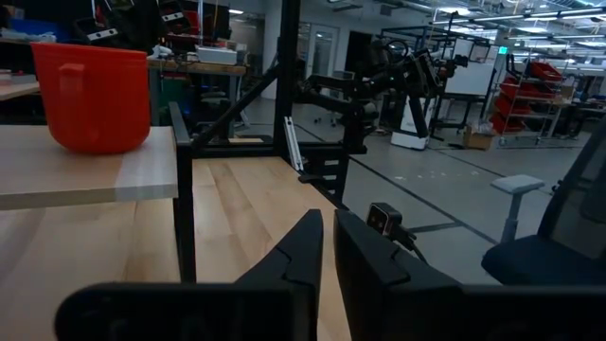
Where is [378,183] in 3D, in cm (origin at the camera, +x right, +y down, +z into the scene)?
(65.7, 8.9, 277.1)

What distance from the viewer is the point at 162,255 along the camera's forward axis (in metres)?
0.365

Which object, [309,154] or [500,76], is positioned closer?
[309,154]

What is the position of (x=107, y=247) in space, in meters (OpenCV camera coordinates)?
(-0.237, 0.089, 0.364)

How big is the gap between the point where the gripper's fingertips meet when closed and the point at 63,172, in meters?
0.238

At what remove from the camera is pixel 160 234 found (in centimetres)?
40.4

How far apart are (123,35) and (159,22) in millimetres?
61

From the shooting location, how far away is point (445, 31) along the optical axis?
4710 millimetres

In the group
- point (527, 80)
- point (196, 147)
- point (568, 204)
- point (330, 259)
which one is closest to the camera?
point (330, 259)

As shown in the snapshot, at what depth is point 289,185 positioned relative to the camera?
61.9 centimetres

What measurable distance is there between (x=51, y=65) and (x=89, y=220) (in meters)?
0.244

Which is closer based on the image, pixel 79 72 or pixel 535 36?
pixel 79 72

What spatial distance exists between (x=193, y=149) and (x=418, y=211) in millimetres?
1936

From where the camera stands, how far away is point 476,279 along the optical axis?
5.232 ft

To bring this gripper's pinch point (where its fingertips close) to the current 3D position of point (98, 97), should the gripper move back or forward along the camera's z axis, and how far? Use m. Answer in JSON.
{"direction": "forward", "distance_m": 0.143}

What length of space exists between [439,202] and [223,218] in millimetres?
2366

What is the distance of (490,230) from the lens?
6.931ft

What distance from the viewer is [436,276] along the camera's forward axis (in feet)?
0.201

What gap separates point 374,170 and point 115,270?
2934 millimetres

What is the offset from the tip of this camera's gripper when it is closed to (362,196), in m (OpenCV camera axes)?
(0.441, 0.165, 2.335)

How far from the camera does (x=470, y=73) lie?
4.565 meters

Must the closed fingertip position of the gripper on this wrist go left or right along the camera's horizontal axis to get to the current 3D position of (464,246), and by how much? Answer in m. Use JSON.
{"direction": "right", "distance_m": 0.975}

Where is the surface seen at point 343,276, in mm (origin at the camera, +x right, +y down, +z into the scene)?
(12, 32, 94)

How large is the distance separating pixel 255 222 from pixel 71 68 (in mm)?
295

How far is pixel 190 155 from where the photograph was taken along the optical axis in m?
0.238

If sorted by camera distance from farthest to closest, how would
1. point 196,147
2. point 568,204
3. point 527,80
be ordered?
point 527,80 → point 568,204 → point 196,147
